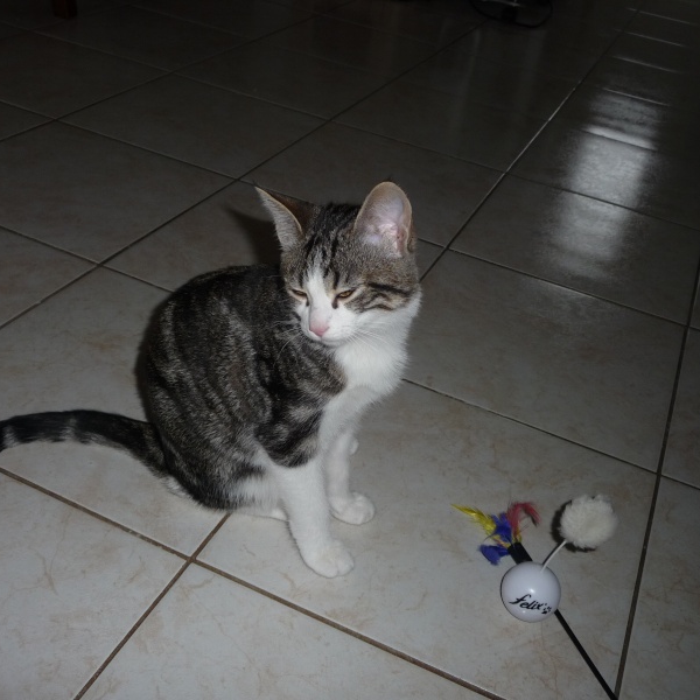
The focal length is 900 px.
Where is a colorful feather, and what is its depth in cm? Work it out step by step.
Pixel: (501, 529)
Edges: (480, 546), (536, 510)
Apparent span = √((536 − 480)² + (546 − 510)²) = 67 px
Real span ≈ 5.0 cm
Depth = focal length × real span ÷ apparent span = 900 × 5.0 ÷ 67 = 67.2 cm
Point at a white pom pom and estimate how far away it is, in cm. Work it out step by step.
Pixel: (588, 522)
Edges: (562, 537), (613, 508)
Apparent span = √((613 − 562)² + (537 − 508)²) = 59 px
Real span ≈ 4.1 cm
Depth = focal length × real span ÷ apparent span = 900 × 4.1 ÷ 59 = 62.5 cm
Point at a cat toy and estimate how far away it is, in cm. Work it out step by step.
Pixel: (532, 575)
Edges: (499, 585), (608, 499)
Apparent span = √((608 − 499)² + (585 − 499)²) = 139 px
Real span ≈ 9.7 cm
Depth = focal length × real span ÷ apparent span = 900 × 9.7 ÷ 139 = 62.8 cm
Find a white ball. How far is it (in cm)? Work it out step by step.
Pixel: (530, 592)
Edges: (505, 574), (557, 609)
Apparent span = √((557 − 505)² + (609 − 574)²) = 63 px
Real span ≈ 4.3 cm
Depth = focal length × real span ÷ apparent span = 900 × 4.3 ÷ 63 = 61.4 cm
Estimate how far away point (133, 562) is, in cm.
64.0
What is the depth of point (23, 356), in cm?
77.2
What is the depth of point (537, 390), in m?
0.83
